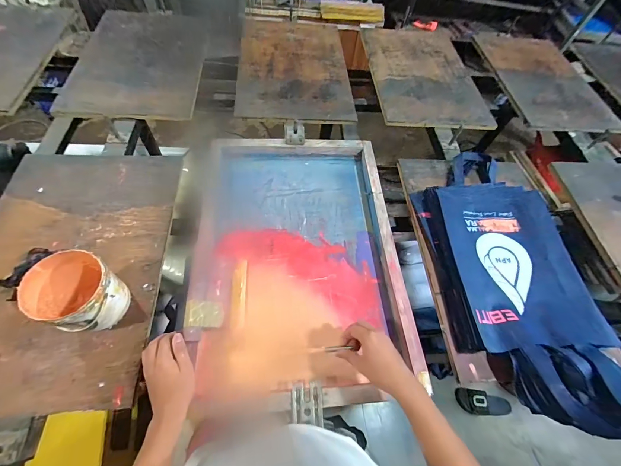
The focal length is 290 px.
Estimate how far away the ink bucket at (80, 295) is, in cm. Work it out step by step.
Opposite edges: (16, 292), (130, 292)
Physical span ≈ 20.8 cm
Span in pixels = 130 − 16 = 114 px
Distance = focal length × physical span ÷ span in pixels = 290 × 20.8 ÷ 114 = 52.9 cm
